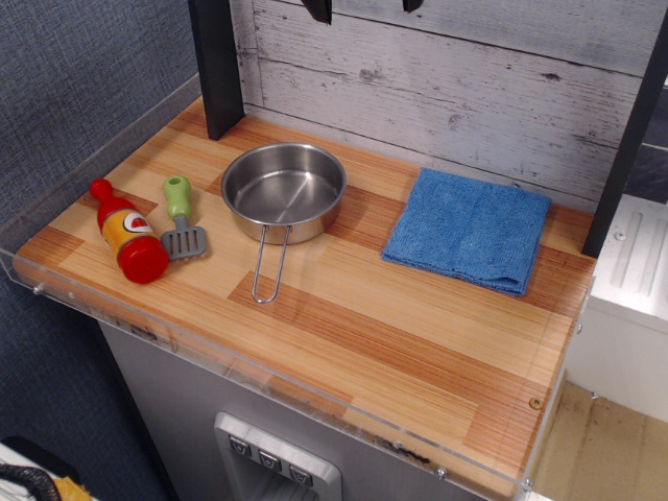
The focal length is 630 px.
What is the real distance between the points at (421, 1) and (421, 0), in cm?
0.1
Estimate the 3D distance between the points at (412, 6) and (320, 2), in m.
0.061
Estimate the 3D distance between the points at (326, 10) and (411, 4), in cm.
5.4
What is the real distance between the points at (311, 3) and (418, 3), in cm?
6.8
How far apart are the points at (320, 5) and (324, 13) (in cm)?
1.0
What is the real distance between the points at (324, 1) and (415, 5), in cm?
6.1
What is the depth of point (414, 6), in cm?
40.1
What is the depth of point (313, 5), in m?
0.385
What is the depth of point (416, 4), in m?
0.398
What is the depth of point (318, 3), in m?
0.383
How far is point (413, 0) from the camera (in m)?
0.392
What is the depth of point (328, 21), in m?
0.408
